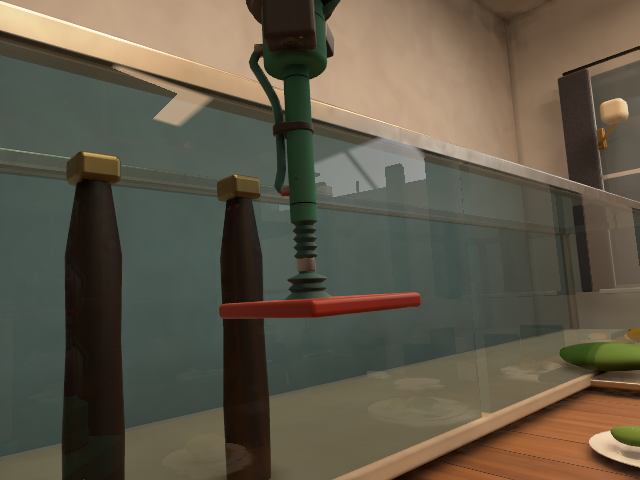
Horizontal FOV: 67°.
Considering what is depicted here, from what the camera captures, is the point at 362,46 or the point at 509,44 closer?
the point at 362,46

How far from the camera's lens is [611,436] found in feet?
3.378

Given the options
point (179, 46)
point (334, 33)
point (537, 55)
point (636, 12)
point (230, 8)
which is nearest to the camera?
point (179, 46)

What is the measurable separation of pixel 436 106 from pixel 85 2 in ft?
9.088

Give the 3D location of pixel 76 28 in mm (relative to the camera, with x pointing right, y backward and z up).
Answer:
(-287, -567, 249)

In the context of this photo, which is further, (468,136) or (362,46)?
(468,136)

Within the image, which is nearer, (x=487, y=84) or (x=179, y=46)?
(x=179, y=46)

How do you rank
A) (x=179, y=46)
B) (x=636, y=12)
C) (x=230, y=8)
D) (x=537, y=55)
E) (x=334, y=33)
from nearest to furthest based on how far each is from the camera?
1. (x=179, y=46)
2. (x=230, y=8)
3. (x=334, y=33)
4. (x=636, y=12)
5. (x=537, y=55)

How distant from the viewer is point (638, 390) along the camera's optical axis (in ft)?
4.623

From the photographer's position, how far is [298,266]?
315 mm

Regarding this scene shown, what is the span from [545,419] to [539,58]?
15.089 ft

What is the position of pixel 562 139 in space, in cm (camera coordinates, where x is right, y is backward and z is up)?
(235.5, -468.0, 97.6)

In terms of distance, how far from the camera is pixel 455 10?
4469 millimetres

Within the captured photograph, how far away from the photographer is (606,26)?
4.431 meters

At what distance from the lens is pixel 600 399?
1420 mm

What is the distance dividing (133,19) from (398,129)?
1.879 m

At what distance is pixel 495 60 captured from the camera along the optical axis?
4914 millimetres

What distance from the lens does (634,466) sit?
90.1 cm

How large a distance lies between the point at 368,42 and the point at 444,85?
3.220ft

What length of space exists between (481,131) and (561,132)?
84.9cm

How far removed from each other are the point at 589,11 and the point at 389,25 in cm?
222.2

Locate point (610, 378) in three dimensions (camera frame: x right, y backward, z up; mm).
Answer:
(899, -1492, -429)

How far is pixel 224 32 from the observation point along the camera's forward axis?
2651 millimetres
